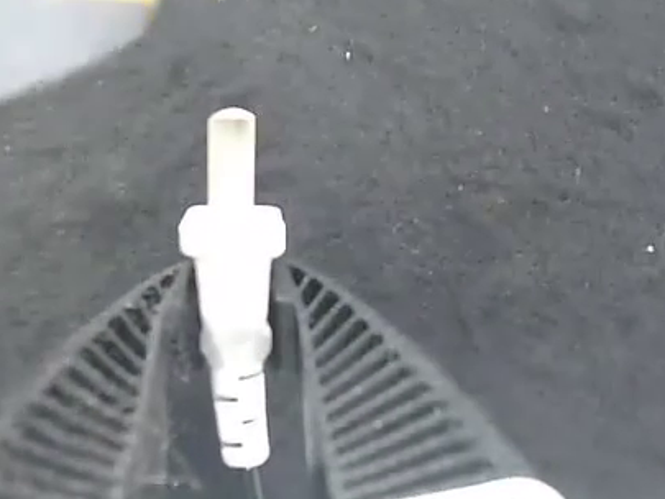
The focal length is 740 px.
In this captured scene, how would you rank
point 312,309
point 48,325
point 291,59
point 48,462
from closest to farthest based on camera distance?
1. point 48,462
2. point 312,309
3. point 48,325
4. point 291,59

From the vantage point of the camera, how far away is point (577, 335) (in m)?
0.17

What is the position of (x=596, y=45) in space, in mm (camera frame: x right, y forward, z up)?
(67, 191, 52)

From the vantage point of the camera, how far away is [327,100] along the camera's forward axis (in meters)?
0.17

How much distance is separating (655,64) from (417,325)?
0.307ft

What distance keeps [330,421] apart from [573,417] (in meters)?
0.10

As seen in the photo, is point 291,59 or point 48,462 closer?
point 48,462

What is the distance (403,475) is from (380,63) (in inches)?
4.59

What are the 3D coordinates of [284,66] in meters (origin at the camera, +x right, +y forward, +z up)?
(-0.011, 0.174, 0.043)

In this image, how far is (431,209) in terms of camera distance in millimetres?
174

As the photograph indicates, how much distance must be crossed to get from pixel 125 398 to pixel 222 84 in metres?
0.10

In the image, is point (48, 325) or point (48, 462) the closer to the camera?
point (48, 462)

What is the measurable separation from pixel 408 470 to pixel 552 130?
0.12 meters

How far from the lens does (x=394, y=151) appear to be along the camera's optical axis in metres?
0.17

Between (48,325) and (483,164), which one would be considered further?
(483,164)

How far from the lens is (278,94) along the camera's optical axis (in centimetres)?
17.2

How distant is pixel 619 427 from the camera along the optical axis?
0.565 feet

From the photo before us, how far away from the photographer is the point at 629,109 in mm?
189

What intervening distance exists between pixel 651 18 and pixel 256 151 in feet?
0.36

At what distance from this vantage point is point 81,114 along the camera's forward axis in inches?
6.41

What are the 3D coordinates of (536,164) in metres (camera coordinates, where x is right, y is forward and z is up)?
(0.049, 0.181, 0.020)

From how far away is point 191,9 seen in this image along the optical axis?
17.2 cm

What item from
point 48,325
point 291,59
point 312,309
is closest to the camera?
point 312,309
